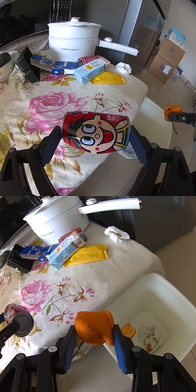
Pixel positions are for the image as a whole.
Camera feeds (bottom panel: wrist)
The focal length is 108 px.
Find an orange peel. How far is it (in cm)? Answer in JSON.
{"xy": [94, 327], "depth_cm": 10.8}
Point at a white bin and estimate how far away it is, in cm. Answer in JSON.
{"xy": [174, 301], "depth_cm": 23.8}
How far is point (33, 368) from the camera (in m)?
0.059
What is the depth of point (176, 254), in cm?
49.5
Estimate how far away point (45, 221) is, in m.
0.268
